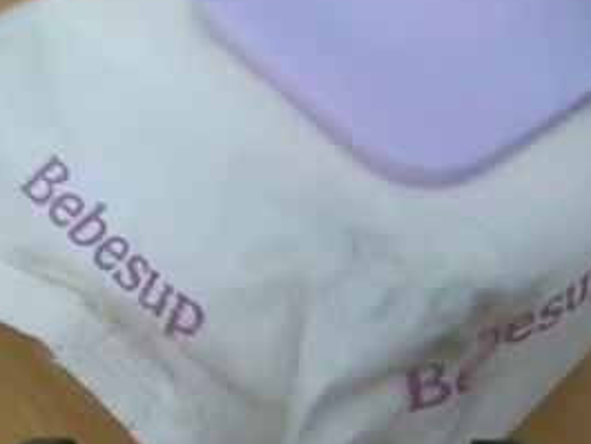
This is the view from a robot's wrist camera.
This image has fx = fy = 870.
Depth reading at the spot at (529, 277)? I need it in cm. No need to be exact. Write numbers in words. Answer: fourteen centimetres
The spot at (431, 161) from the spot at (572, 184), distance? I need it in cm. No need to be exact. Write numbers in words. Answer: three centimetres
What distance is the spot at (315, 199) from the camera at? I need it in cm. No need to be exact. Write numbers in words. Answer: fourteen centimetres
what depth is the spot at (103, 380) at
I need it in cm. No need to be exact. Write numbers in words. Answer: fifteen centimetres
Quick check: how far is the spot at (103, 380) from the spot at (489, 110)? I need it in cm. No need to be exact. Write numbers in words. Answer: eight centimetres
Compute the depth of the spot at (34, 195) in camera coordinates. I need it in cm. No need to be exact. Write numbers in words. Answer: fifteen centimetres
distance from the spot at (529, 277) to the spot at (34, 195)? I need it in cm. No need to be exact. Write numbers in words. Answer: eight centimetres
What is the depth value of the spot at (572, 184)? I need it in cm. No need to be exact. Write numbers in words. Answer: fifteen centimetres
